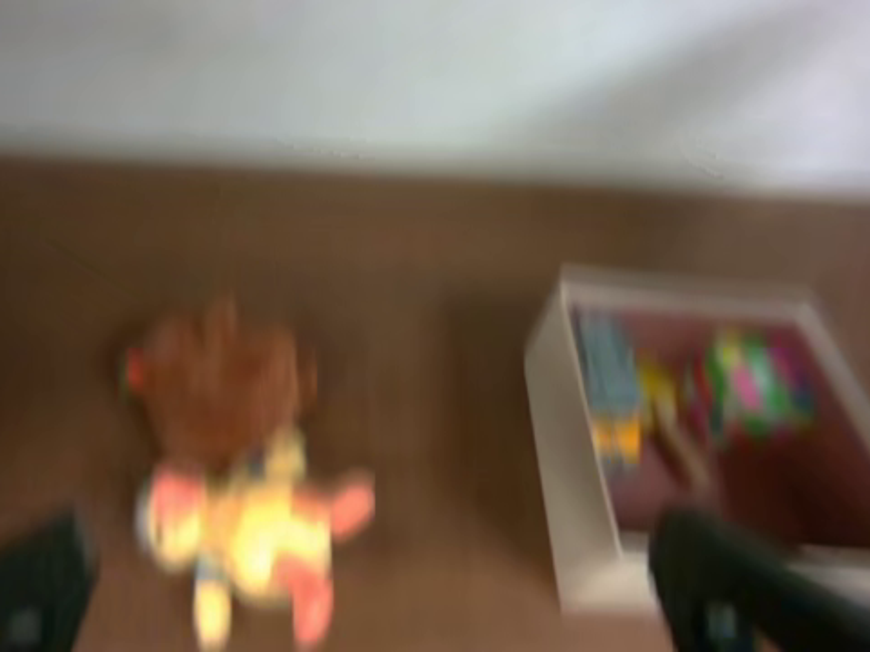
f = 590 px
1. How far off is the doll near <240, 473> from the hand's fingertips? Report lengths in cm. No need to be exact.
about 29 cm
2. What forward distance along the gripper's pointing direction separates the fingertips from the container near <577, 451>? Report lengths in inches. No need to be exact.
about 9 in
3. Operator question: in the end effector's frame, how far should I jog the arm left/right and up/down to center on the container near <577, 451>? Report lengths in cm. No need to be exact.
12 cm to the right, then 16 cm down
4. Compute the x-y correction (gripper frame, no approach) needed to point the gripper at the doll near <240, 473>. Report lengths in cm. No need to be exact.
9 cm to the left, then 17 cm down
